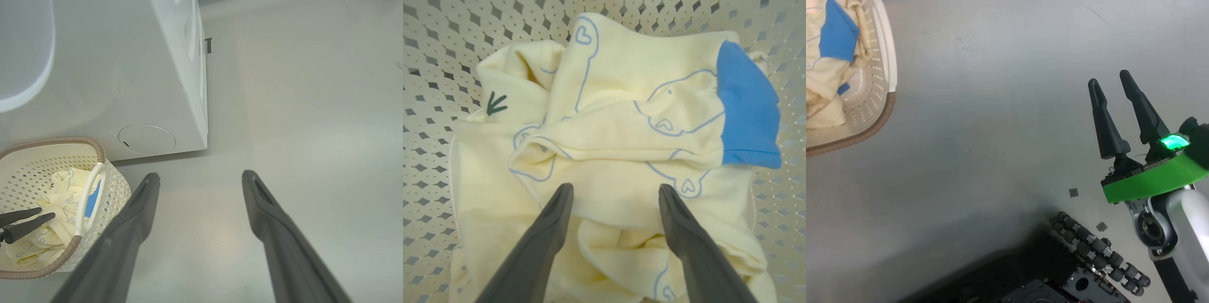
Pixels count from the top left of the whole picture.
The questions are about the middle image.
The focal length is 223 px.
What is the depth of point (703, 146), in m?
0.11
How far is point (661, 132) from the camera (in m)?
0.11
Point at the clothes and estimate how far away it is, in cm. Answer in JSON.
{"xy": [617, 136], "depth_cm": 11.2}
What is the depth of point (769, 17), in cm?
12.3
